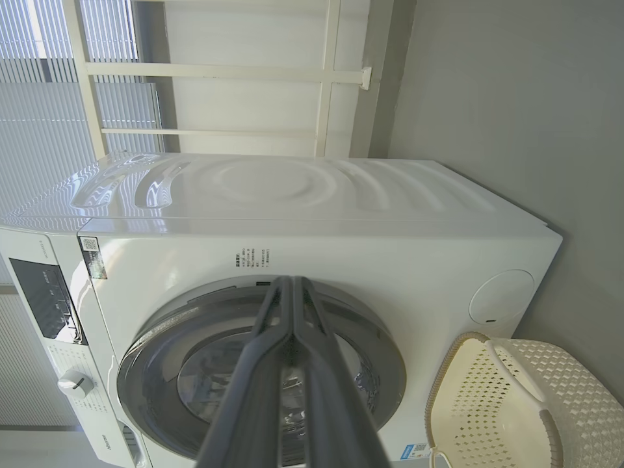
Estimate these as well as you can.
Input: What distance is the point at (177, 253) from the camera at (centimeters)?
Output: roughly 40.8 centimeters
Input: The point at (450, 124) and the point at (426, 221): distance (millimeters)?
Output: roughly 465 millimeters
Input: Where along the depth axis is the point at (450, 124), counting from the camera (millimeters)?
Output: roughly 825 millimeters
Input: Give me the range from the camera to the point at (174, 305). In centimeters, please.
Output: roughly 42.5 centimeters
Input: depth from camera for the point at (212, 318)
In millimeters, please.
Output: roughly 421 millimeters
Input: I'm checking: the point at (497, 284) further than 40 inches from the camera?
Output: nope
